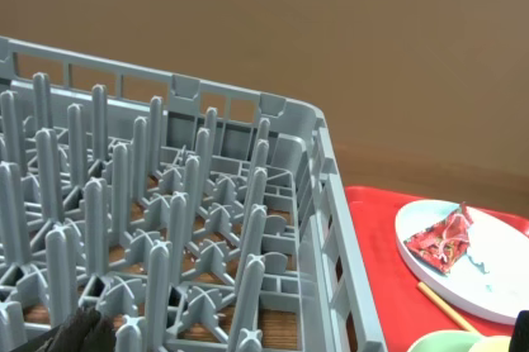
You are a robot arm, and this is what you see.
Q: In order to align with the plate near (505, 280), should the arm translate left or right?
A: Right.
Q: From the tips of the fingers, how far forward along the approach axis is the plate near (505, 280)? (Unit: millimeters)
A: 269 mm.
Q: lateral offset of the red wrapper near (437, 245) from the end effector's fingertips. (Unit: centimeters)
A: 13.1 cm right.
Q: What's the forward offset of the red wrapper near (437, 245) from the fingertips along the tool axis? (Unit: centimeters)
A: 29.4 cm.
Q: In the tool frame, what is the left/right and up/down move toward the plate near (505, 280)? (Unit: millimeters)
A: 200 mm right and 202 mm down.
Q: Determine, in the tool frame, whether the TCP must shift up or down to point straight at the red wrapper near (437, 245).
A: Down.
